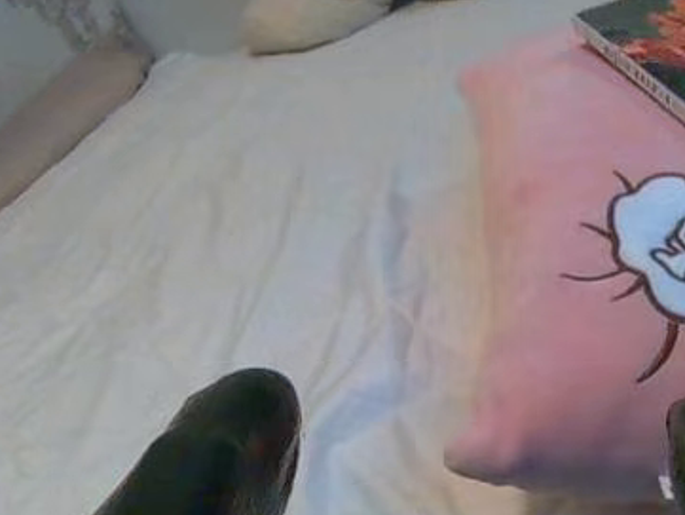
Prompt: What distance is pixel (25,305) from the camera at?
Response: 0.726 m.

Prompt: What distance is pixel (319,439) from the camera at?
Response: 0.421 m.

Prompt: What distance is pixel (547,289) from the camera at?
Response: 0.290 m.

Prompt: What distance is pixel (613,464) from the camera at?
Response: 0.254 m.

Prompt: What distance is pixel (577,228) from the camera at?
Response: 0.305 m.

